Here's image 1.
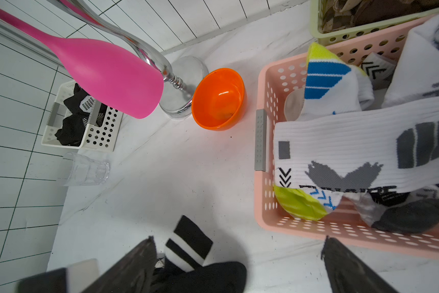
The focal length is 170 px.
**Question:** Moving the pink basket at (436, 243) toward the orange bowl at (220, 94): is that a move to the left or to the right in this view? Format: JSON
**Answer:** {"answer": "left"}

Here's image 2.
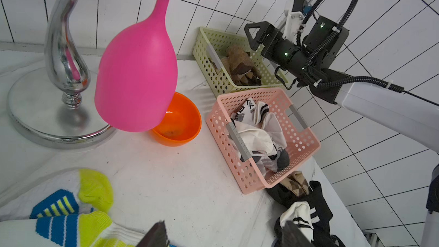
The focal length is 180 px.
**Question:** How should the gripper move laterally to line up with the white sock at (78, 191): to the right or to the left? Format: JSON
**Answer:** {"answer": "left"}

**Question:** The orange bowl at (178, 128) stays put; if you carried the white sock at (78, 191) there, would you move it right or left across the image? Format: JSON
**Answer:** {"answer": "right"}

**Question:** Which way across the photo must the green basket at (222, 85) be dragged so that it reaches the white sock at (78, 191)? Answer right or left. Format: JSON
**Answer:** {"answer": "left"}

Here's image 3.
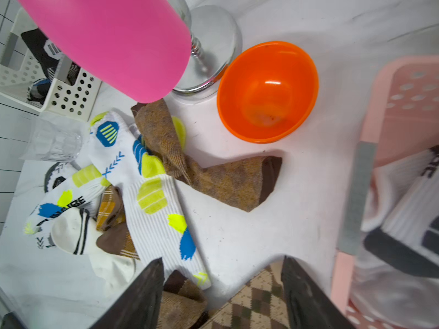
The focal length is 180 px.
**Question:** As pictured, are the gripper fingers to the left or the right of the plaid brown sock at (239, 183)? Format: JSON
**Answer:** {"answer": "left"}

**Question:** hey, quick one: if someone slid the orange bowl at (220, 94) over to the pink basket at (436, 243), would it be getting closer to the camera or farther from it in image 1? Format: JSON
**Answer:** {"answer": "closer"}

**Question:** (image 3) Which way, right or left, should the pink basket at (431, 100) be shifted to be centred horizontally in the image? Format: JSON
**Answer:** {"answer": "left"}

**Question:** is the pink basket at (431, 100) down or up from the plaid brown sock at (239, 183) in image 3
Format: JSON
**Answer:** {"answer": "up"}

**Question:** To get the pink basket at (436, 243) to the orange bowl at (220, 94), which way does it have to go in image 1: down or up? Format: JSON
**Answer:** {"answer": "up"}

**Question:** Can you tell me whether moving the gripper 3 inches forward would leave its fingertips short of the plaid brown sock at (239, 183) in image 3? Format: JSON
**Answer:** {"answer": true}

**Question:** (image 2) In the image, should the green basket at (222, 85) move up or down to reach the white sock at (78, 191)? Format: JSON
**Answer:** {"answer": "down"}

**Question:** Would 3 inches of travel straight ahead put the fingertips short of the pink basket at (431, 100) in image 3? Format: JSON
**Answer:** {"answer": true}

